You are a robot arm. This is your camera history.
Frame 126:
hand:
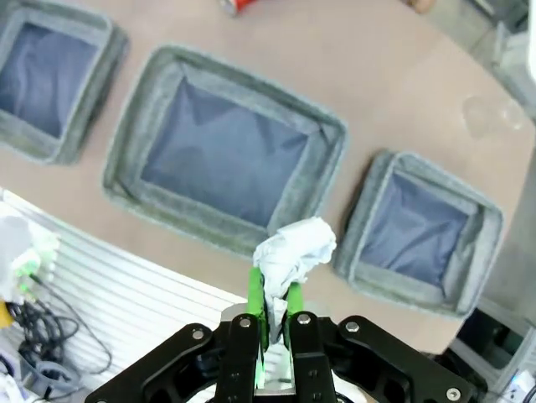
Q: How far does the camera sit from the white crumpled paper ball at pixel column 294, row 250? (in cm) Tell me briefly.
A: 13.4 cm from the camera.
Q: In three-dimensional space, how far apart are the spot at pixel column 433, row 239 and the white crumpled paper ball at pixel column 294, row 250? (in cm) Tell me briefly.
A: approx 48.7 cm
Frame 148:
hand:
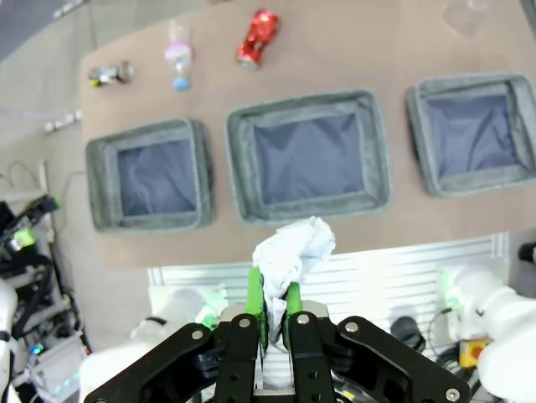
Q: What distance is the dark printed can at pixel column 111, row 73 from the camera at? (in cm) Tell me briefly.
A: The depth is 62.5 cm.
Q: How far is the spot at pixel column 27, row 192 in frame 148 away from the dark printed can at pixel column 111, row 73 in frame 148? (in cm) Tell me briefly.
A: I'd say 170.6 cm.
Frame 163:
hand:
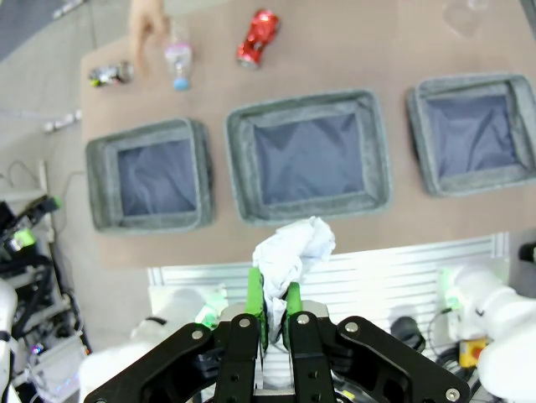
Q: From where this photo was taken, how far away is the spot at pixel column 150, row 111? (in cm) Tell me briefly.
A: I'd estimate 66.2 cm.
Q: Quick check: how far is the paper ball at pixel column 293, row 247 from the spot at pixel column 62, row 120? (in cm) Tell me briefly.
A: Best guess: 223.2 cm.
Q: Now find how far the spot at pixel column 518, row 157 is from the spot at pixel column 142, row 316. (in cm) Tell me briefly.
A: ~202.2 cm
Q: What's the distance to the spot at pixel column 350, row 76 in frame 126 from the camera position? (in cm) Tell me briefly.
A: Around 44.9 cm.
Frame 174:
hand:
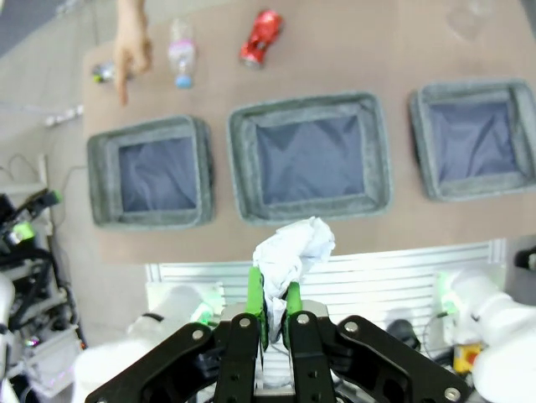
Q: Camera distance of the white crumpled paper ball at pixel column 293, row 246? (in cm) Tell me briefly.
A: It's 13.7 cm away.
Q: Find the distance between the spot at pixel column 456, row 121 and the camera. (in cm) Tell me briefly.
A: The camera is 53.3 cm from the spot at pixel column 456, row 121.
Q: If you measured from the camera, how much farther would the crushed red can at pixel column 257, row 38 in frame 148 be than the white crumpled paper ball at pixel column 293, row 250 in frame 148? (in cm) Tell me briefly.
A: 42.1 cm.
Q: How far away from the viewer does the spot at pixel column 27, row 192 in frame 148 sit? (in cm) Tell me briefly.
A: Roughly 169.5 cm.
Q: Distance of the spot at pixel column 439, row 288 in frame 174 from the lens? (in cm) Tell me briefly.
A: I'd estimate 71.2 cm.
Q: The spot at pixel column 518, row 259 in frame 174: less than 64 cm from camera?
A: no
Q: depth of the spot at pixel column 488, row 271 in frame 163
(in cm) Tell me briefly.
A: The camera is 65.7 cm from the spot at pixel column 488, row 271 in frame 163.
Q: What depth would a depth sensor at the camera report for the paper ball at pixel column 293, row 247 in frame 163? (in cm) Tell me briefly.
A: 13.3 cm from the camera.
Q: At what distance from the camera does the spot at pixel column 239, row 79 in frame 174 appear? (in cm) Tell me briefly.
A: Its depth is about 61.7 cm.
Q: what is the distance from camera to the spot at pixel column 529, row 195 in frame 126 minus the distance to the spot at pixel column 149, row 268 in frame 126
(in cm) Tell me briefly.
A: Roughly 88.6 cm.
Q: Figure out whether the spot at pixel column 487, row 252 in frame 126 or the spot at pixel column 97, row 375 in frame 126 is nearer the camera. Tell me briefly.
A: The spot at pixel column 487, row 252 in frame 126 is closer.
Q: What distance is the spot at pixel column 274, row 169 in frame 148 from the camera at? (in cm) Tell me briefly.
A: 61.7 cm or so.
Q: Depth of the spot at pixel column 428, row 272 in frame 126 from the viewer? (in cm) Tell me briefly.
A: It's about 52.8 cm away.
